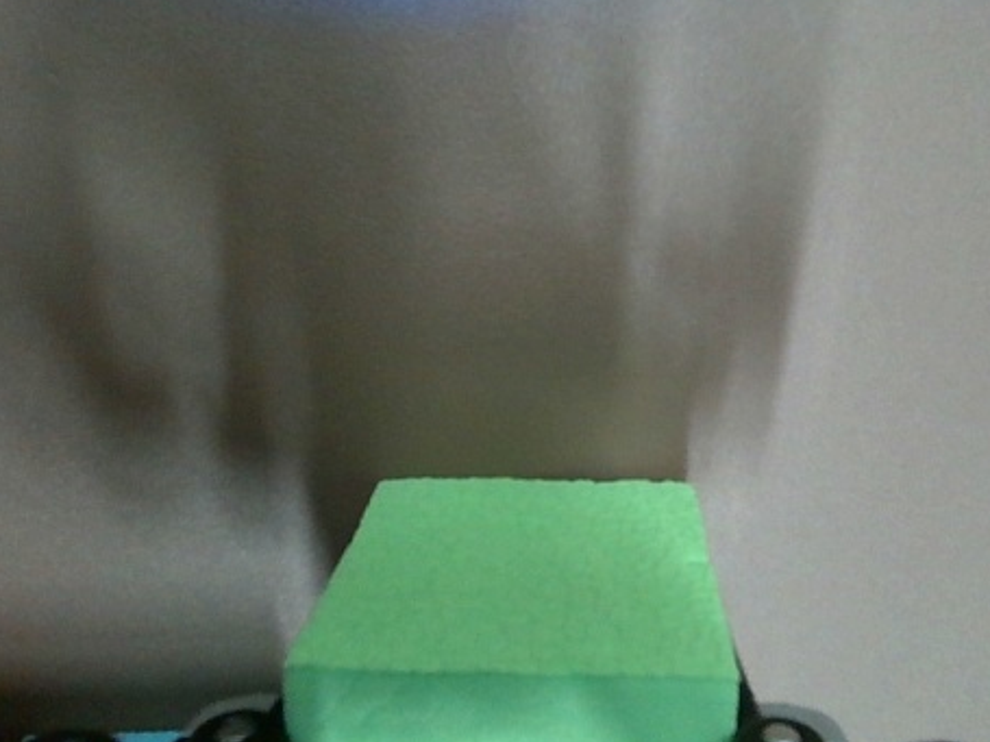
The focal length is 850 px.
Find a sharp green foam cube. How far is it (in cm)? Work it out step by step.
Position in the image: (514, 671)
Edge pixels: (286, 677), (736, 677)
Size in pixels = 736 - 286 = 450 px
Physical size ≈ 5.8 cm
Distance = focal length * physical size / size in pixels = 850 * 5.8 / 450 = 11.0 cm
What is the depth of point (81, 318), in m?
0.139
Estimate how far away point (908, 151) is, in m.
0.145
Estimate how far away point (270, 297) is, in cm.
14.2
